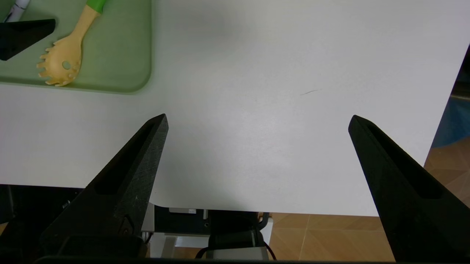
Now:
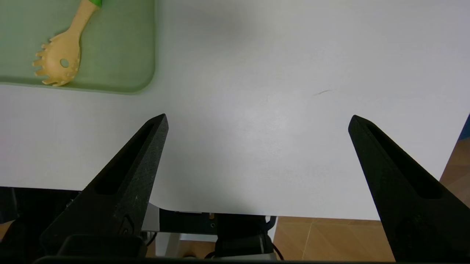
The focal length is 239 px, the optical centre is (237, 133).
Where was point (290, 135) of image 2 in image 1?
[280, 133]
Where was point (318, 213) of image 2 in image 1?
[307, 209]
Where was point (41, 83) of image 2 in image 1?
[44, 83]
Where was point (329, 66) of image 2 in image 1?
[315, 69]
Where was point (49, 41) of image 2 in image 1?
[52, 45]
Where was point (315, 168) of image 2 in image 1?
[304, 165]
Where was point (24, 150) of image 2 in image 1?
[24, 148]
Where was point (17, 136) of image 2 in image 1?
[18, 134]
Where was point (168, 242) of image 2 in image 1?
[163, 247]
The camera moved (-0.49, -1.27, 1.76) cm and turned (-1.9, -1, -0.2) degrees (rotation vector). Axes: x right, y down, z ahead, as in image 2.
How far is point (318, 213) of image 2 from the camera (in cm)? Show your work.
In image 1: (307, 209)
Lens distortion: small
With the camera's turn undone = (307, 209) rotated by (1.9, 1, 0.2) degrees = (311, 201)
Disparity in y = 201 − 213 = -12 px
Pixels from centre = 201 − 133 = 68 px
Depth = (focal length × move down − pixels from centre × move ahead) / disparity = (239 × (-1.27) − 68 × 1.76) / (-12) = (-303.53 − 119.68) / (-12) = -423.21 / (-12) = 35.3 cm
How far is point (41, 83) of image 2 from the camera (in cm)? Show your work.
In image 1: (44, 83)
Lens distortion: small
With the camera's turn undone = (44, 83) rotated by (1.9, 1, 0.2) degrees = (50, 75)
Disparity in x = 50 − 41 = 9 px, too small to triangulate
Estimated depth ≈ 27.3 cm
